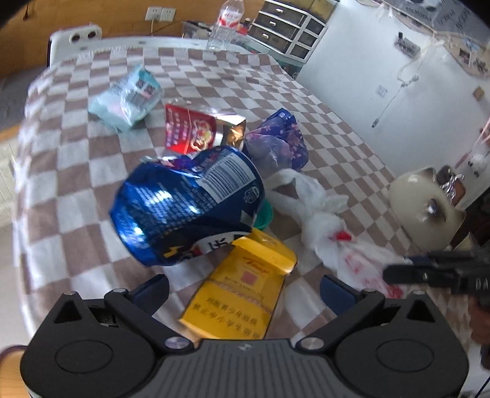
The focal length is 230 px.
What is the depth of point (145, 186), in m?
0.136
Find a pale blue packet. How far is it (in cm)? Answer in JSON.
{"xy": [128, 98], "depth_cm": 21.6}
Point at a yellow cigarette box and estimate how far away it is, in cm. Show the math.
Location: (241, 294)
Edges: (212, 272), (273, 310)
Span in pixels = sqrt((273 - 212)^2 + (310 - 272)^2) = 72 px
True span ≈ 5.0 cm
Depth = focal length * true span / span in pixels = 230 * 5.0 / 72 = 16.0 cm
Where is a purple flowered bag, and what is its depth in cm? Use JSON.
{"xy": [278, 141], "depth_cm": 21.9}
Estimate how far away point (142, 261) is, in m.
0.133
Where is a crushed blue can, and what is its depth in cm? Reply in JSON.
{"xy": [186, 205], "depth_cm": 13.5}
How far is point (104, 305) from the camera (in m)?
0.078
